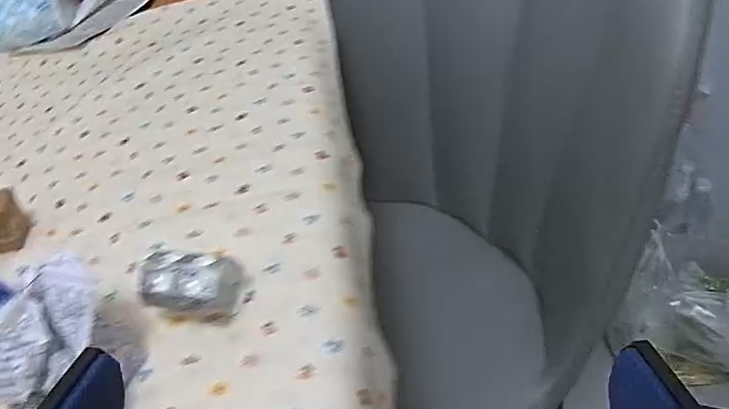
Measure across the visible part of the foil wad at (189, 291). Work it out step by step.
Real size ≈ 3.0 cm
Edge pixels: (187, 317), (194, 251)
Apparent size = √((194 - 187)² + (317 - 251)²) = 66 px
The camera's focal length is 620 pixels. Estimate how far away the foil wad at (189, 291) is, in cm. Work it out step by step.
Distance from the camera = focal length · real size / apparent size = 620 · 3.0 / 66 = 28.2 cm
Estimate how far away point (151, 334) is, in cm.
27.8
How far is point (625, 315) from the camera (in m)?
0.962
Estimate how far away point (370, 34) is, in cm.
70.9
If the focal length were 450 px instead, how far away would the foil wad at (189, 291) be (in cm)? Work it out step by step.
Distance from the camera = focal length · real size / apparent size = 450 · 3.0 / 66 = 20.5 cm
